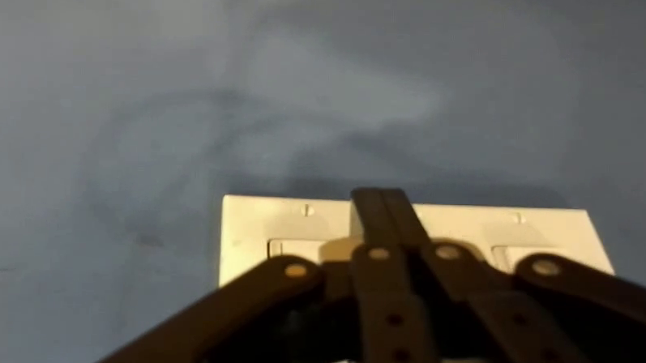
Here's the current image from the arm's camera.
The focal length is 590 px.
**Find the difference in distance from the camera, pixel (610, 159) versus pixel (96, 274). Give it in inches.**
2.4 inches

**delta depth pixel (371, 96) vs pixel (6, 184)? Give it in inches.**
1.7 inches

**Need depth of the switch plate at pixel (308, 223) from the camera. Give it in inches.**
9.3 inches

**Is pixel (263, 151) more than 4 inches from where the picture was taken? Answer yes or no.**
Yes

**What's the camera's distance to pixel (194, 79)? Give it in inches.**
11.0 inches

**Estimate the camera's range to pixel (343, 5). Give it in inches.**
12.0 inches

